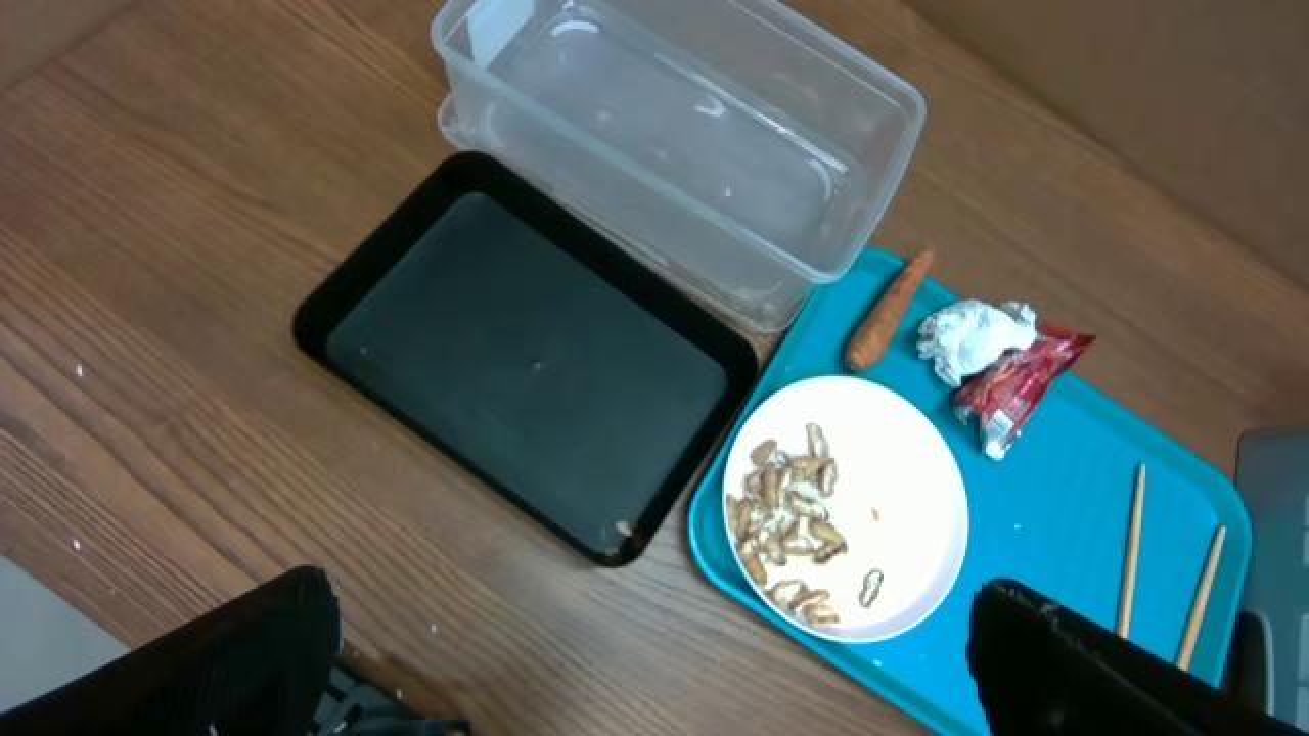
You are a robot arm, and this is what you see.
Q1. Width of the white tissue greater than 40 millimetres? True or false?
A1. True.

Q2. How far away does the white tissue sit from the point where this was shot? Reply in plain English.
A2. That's 512 millimetres.

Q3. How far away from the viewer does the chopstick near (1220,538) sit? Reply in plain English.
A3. 543 millimetres from the camera.

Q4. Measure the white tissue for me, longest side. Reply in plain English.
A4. I'd guess 89 millimetres.

